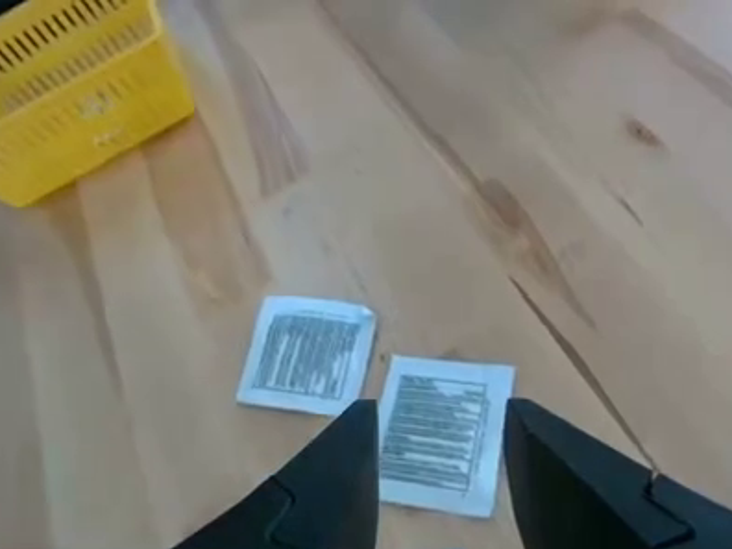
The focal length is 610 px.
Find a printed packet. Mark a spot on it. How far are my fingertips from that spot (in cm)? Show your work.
Where the fingertips would meet: pixel (456, 434), depth ≈ 10.9 cm
Printed packet: pixel (444, 439), depth ≈ 22.1 cm
Ahead = object depth - fingertip depth = 22.1 - 10.9 = 11.2 cm
Right of the fingertips ≈ 0.6 cm
Down from the fingertips ≈ 2.1 cm
Distance = sqrt(ahead^2 + right^2 + down^2) = sqrt(11.2^2 + 0.6^2 + 2.1^2) = 11.4 cm
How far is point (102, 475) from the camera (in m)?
0.259
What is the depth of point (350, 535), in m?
0.070
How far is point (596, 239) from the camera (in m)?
0.240
